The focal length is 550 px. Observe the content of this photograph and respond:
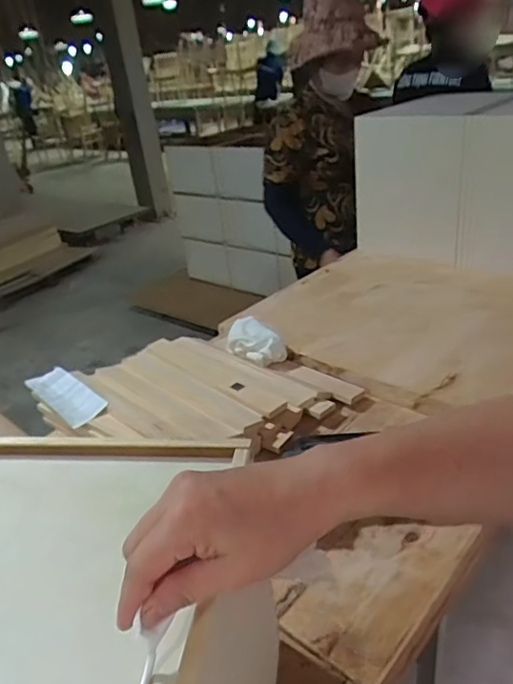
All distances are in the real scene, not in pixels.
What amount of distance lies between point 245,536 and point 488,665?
4.492ft

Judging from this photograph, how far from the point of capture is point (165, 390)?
94.2 centimetres

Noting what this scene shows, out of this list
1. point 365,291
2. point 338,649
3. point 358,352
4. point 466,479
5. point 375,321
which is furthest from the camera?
point 365,291

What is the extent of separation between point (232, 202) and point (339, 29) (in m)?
1.573

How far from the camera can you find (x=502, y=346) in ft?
3.181

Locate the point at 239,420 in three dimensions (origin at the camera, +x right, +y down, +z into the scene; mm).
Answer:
(-26, 122, 845)

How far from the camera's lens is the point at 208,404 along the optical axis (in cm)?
89.5

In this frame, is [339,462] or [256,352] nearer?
[339,462]

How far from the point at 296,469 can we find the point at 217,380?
0.642 meters

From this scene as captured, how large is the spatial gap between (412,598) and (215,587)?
397 millimetres

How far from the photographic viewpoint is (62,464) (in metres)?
0.471

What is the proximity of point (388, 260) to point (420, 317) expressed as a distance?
12.48 inches

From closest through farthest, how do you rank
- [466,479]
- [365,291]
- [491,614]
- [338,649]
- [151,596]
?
[151,596] < [466,479] < [338,649] < [365,291] < [491,614]

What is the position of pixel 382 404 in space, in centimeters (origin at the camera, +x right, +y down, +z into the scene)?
(21.1, 10.4, 91.2)

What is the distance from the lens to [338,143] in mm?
1455

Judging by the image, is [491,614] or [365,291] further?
[491,614]

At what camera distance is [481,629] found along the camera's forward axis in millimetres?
1414

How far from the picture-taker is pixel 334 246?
5.259 feet

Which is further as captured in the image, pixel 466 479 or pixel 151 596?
pixel 466 479

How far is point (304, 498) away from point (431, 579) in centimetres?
40.6

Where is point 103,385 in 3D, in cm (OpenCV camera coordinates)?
(-27.1, 7.7, 97.0)

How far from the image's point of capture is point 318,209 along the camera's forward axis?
1570 millimetres

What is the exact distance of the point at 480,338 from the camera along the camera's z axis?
100.9 cm
